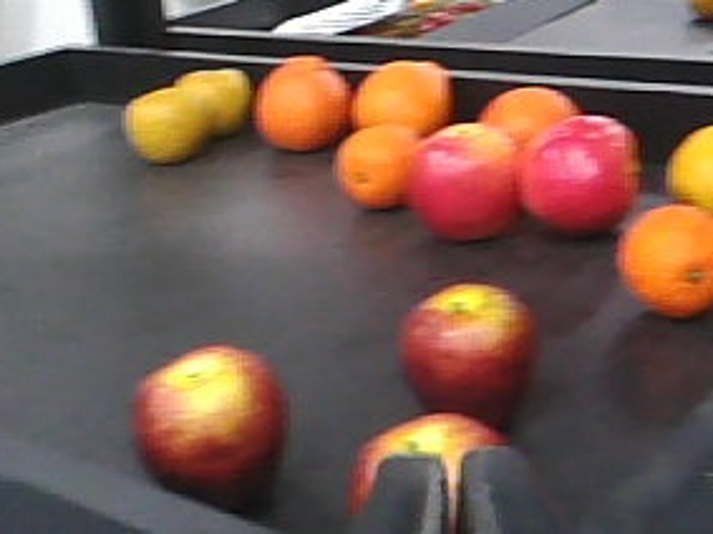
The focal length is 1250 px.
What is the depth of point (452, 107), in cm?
125.6
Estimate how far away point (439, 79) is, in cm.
122.3
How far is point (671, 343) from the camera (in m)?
0.79
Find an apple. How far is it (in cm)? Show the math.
Pixel: (210, 411)
Edge pixels: (134, 395), (282, 445)
Apparent size = √((282 - 134)² + (445 - 395)²) = 156 px
True size ≈ 7.9 cm
Distance from the camera = focal length · true size / apparent size = 1250 · 7.9 / 156 = 63.3 cm
